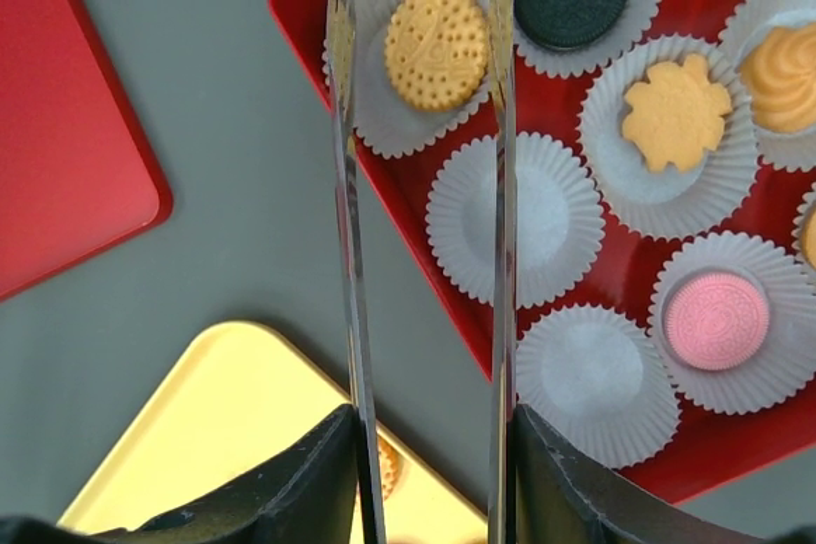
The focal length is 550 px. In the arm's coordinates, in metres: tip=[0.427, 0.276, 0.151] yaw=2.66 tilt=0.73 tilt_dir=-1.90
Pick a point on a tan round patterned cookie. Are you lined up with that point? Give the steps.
Tan round patterned cookie: at (435, 55)
Where the gripper would land, going straight down: (473, 343)
Gap right in the image ~ -0.015 m
Gap up in the image ~ 0.125 m
Image right, in the arm's axes = (cos(yaw), sin(yaw)) = (cos(2.66), sin(2.66)) = (-0.886, 0.463)
Image up, in the arm's axes = (-sin(yaw), cos(yaw)) = (-0.463, -0.886)
Move = gap right * image right + gap up * image up = -0.015 * (-0.886, 0.463) + 0.125 * (-0.463, -0.886) = (-0.045, -0.118) m
New position = tip + move = (0.427, 0.276) + (-0.045, -0.118) = (0.382, 0.158) m
Distance to move = sqrt((-0.045)**2 + (-0.118)**2) = 0.126 m
Lined up (within 0.02 m)? 0.126 >= 0.02, so no
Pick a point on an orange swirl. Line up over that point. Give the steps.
Orange swirl: at (795, 76)
Where the gripper would land, going straight down: (473, 343)
Gap right in the image ~ 0.129 m
Gap up in the image ~ 0.115 m
Image right, in the arm's axes = (cos(yaw), sin(yaw)) = (cos(2.66), sin(2.66)) = (-0.886, 0.463)
Image up, in the arm's axes = (-sin(yaw), cos(yaw)) = (-0.463, -0.886)
Move = gap right * image right + gap up * image up = 0.129 * (-0.886, 0.463) + 0.115 * (-0.463, -0.886) = (-0.168, -0.042) m
New position = tip + move = (0.427, 0.276) + (-0.168, -0.042) = (0.259, 0.234) m
Distance to move = sqrt((-0.168)**2 + (-0.042)**2) = 0.173 m
Lined up before moving (within 0.02 m)? 0.173 >= 0.02, so no
